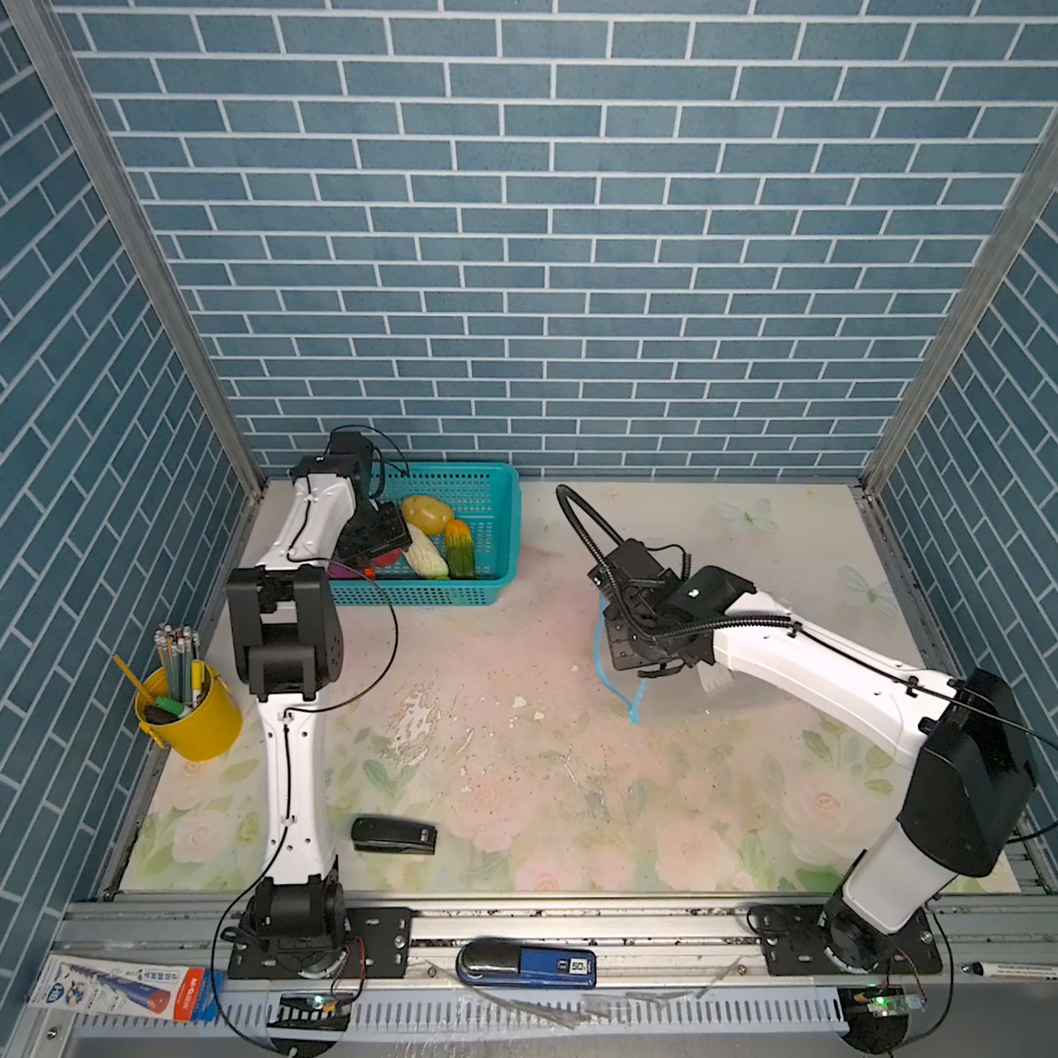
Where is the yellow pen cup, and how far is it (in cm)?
(212, 729), 82.4 cm
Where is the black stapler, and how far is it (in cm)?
(371, 834), 79.9 cm
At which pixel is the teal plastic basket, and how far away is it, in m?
(488, 496), 1.144 m
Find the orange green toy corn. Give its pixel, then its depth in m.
(459, 543), 1.083 m
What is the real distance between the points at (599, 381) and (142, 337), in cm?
69.4
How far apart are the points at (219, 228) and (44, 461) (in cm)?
39.9
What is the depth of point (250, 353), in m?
1.053
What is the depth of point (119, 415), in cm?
86.9
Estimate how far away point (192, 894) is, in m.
0.802
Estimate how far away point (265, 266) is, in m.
0.944
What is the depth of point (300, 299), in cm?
98.1
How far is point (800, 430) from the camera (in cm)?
117.9
